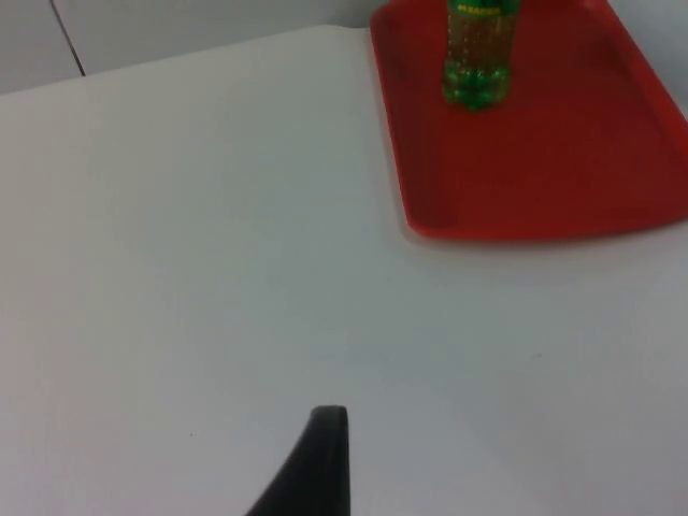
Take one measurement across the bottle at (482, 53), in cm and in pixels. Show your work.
Physical size ≈ 5.5 cm
Opposite edges: (447, 51), (510, 56)
Size in pixels = sqrt((510 - 447)^2 + (56 - 51)^2) = 63 px
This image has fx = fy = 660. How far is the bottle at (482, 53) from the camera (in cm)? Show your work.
Depth = focal length * physical size / size in pixels = 660 * 5.5 / 63 = 57.6 cm
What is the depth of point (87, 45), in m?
0.684
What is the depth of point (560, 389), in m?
0.436
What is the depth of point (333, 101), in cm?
65.2
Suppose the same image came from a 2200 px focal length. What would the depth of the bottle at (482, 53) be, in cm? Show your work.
Depth = focal length * physical size / size in pixels = 2200 * 5.5 / 63 = 192.1 cm
